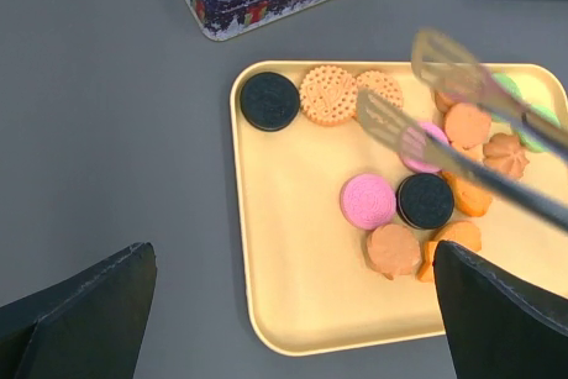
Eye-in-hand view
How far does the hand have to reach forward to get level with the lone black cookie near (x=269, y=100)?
~20.6 cm
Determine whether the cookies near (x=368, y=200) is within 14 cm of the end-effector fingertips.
no
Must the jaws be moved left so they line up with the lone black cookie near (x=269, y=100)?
yes
